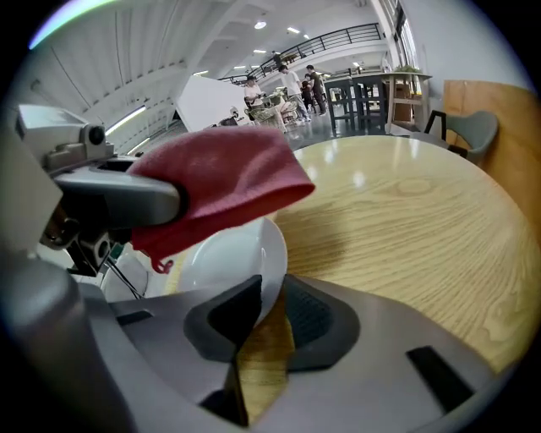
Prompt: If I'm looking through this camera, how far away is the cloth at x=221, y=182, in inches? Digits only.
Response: 3.8

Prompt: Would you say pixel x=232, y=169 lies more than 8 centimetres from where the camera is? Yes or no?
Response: Yes

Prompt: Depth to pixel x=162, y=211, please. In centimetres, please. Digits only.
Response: 8.0

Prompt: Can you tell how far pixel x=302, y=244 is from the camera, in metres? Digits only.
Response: 0.130

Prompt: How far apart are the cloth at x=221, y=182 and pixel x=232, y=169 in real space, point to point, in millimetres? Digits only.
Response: 14

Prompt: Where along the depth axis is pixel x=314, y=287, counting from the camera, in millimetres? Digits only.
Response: 62

